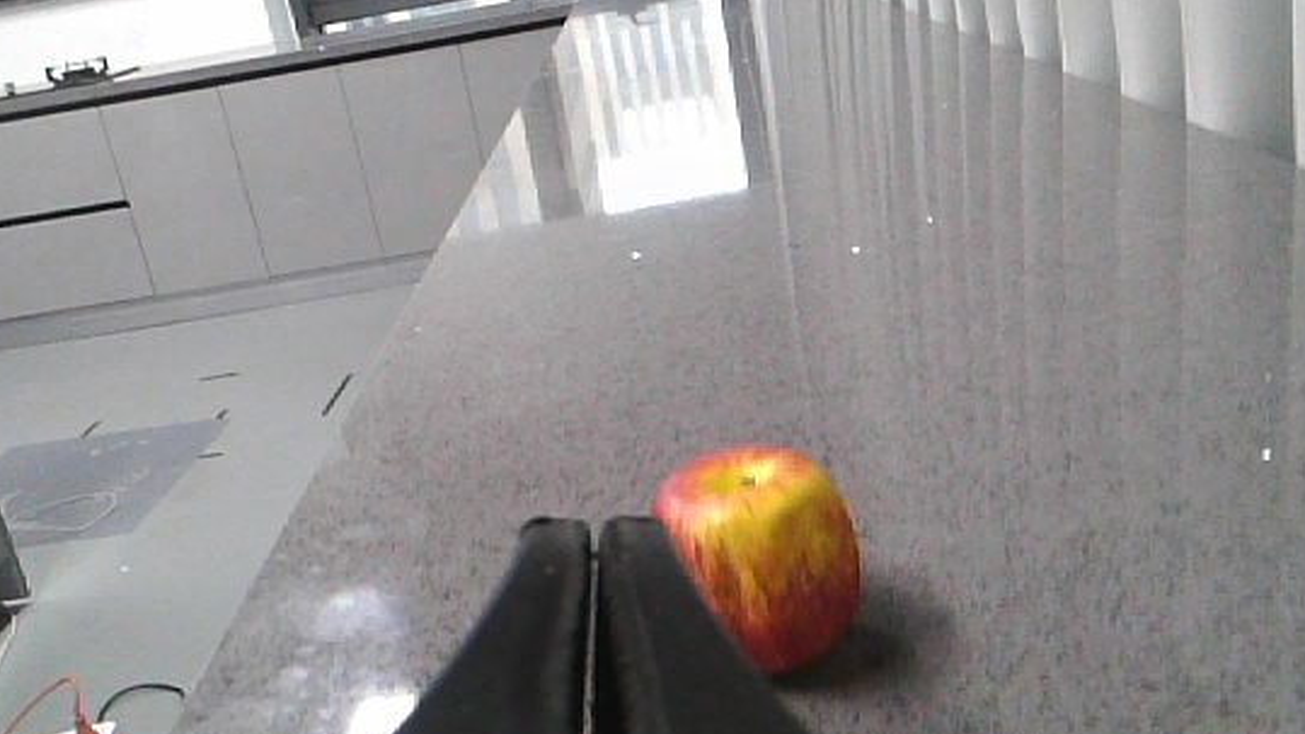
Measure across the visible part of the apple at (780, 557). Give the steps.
True span ≈ 7.9 cm
Opposite edges: (715, 451), (834, 645)
Span in pixels = sqrt((834 - 715)^2 + (645 - 451)^2) = 228 px
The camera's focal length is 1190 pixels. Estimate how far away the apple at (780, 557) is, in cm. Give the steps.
Depth = focal length * true span / span in pixels = 1190 * 7.9 / 228 = 41.2 cm
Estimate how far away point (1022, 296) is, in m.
0.72
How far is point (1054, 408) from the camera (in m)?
0.57
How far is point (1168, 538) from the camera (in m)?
0.45
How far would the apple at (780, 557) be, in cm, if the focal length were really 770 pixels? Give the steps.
Depth = focal length * true span / span in pixels = 770 * 7.9 / 228 = 26.7 cm
